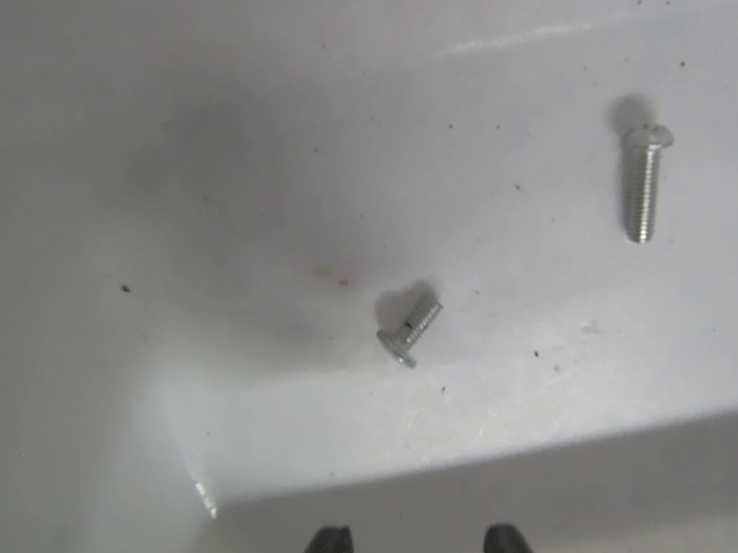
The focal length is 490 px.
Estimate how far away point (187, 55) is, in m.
0.089
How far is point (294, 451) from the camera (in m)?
0.118
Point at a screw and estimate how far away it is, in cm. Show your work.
Position in the image: (399, 340)
Opposite edges: (390, 353), (438, 314)
Size in pixels = sqrt((438 - 390)^2 + (353 - 314)^2) = 62 px
Real size: about 1.4 cm
Depth = focal length * real size / size in pixels = 490 * 1.4 / 62 = 11.1 cm
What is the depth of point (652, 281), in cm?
10.8
